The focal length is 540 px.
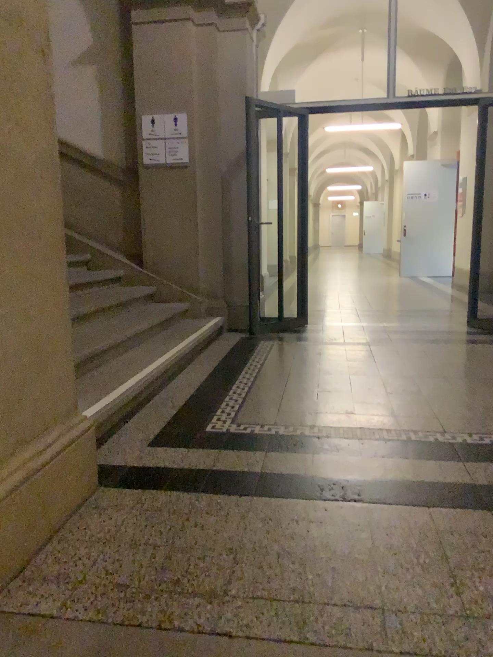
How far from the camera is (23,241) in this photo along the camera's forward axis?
5.26ft

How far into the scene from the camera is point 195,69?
16.1ft

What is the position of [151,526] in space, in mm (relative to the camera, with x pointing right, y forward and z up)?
(-301, 1747, -658)

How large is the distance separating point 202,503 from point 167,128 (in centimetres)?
394

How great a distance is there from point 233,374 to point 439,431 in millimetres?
1455

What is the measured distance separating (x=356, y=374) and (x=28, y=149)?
2518mm

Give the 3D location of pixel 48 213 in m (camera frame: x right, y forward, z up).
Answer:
(-0.63, 1.73, 0.34)

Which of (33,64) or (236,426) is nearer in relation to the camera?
(33,64)

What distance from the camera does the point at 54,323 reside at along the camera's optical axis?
1790 mm

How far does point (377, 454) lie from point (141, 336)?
220 centimetres

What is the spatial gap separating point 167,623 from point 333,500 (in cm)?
78

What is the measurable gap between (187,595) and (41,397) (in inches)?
29.0

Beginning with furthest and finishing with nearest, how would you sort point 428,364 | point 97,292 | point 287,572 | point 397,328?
point 397,328
point 97,292
point 428,364
point 287,572

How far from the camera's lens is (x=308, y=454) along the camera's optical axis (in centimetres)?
230

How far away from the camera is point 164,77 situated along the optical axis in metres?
4.88

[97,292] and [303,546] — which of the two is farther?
[97,292]

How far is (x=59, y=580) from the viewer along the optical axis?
58.1 inches

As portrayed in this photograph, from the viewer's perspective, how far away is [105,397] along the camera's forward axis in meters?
2.62

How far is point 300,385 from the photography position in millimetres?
3344

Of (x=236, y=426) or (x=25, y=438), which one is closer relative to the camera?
(x=25, y=438)

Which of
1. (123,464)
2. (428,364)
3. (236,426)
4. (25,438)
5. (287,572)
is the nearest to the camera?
(287,572)

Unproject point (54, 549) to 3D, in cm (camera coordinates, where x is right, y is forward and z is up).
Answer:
(-57, 161, -68)

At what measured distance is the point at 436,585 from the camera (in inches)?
56.5
